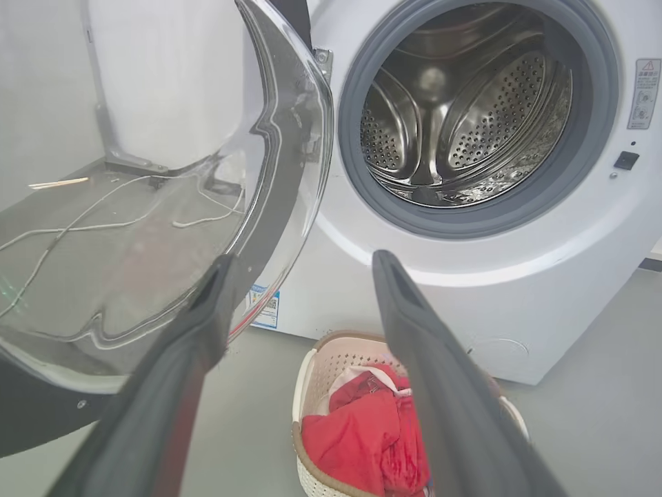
Query: I want the one farther from the camera, the spot at (584,440) or the spot at (616,162).
Result: The spot at (584,440)
Query: I want the one farther from the camera, the spot at (623,138) or the spot at (598,233).
Result: The spot at (598,233)
Query: I want the one farther from the camera, the spot at (641,126) or the spot at (395,382).
Result: The spot at (395,382)
Query: Is the spot at (395,201) more than 10 in from where the picture was taken?
Result: Yes
Query: How far off is the spot at (641,126) from the spot at (584,440)? [inches]
Result: 22.2 in
Query: how far apart the spot at (395,201) and the spot at (623,138)
[inches]
Result: 11.6 in
Query: Determine the distance from the spot at (395,382) to the spot at (598,233). [inches]
Result: 14.5 in
